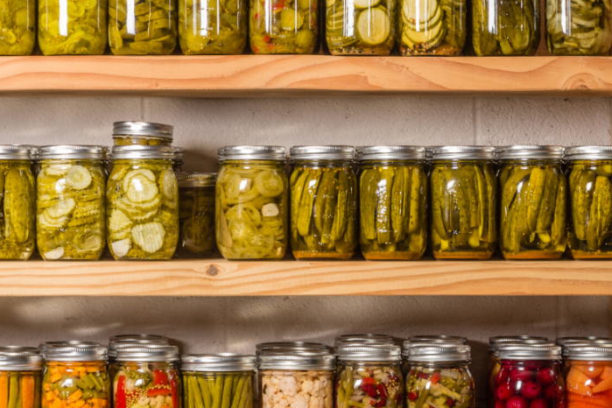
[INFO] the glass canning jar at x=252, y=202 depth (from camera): 1.6 m
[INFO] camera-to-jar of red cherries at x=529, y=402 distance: 1.6 m
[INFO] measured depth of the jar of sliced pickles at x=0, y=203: 1.6 m
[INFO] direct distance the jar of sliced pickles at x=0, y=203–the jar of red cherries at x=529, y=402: 0.6 m
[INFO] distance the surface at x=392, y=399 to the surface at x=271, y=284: 0.2 m
